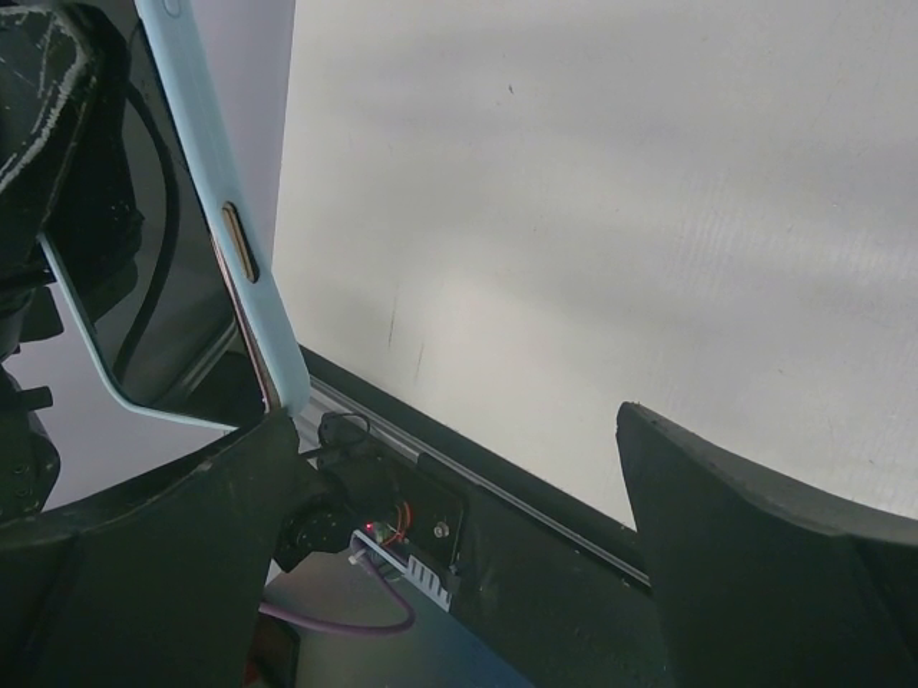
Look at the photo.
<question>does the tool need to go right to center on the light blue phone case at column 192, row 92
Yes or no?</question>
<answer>No.</answer>
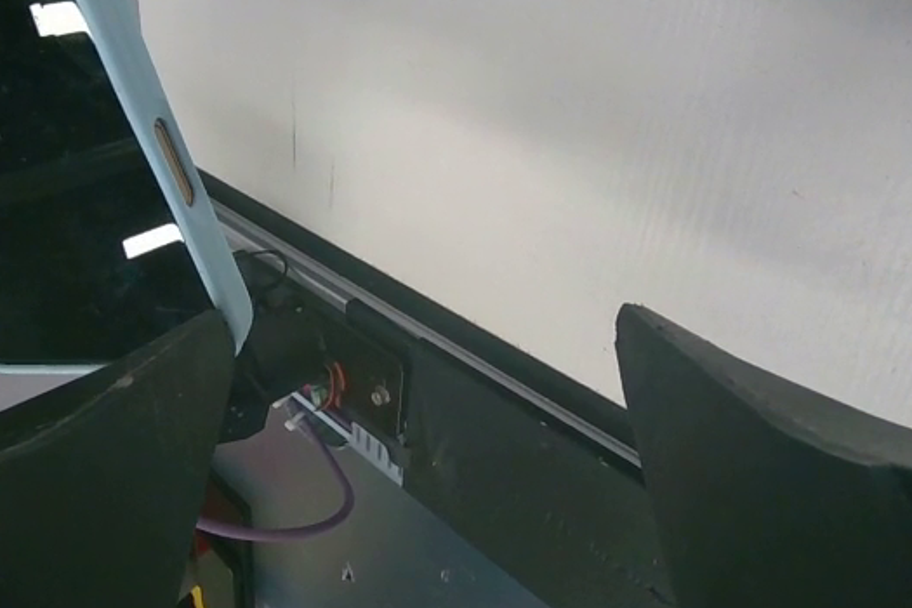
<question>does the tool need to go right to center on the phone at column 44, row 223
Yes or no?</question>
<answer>No.</answer>
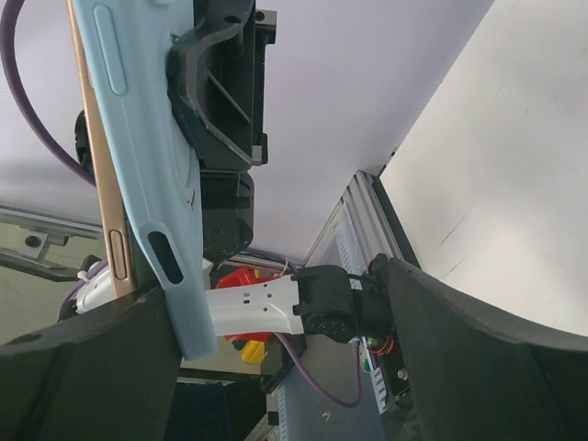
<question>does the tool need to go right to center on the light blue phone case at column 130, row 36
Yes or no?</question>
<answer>No.</answer>
